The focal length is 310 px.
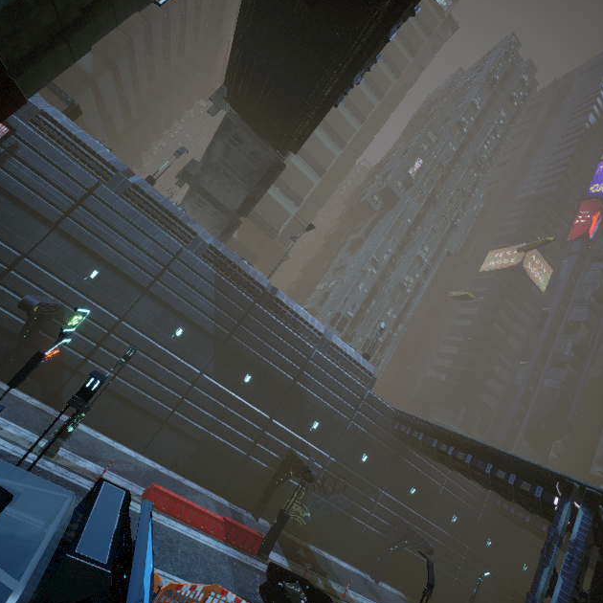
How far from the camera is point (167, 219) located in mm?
20615

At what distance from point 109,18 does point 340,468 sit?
90.2 feet

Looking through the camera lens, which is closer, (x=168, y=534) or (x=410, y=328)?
(x=168, y=534)

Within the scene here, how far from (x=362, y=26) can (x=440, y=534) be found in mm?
36659

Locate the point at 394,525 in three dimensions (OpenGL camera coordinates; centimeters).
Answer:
(776, -1871, -2550)

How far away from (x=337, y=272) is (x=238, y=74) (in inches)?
1483

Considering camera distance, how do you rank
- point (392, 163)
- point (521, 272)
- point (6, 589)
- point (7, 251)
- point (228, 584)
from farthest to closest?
1. point (521, 272)
2. point (392, 163)
3. point (7, 251)
4. point (228, 584)
5. point (6, 589)

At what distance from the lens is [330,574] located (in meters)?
20.3

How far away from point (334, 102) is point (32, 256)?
18.7 meters

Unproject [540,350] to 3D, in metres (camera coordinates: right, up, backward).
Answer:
(42.19, -8.74, -54.41)

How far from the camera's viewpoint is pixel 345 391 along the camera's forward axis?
24546 mm

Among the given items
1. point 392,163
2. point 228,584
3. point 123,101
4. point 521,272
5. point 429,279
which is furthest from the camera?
point 521,272

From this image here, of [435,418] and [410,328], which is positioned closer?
[435,418]

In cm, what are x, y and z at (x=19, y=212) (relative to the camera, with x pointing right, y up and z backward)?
(-1591, 499, -1719)

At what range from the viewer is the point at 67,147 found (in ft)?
61.2

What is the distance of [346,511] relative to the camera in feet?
79.2

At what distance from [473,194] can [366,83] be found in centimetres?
2613

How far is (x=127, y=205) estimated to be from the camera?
19150mm

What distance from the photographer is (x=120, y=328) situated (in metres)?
18.6

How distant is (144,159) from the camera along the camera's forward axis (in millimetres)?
69558

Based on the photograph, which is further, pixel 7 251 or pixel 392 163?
pixel 392 163

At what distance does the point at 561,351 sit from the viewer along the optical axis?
5375 centimetres

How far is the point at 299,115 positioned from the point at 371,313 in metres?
32.2
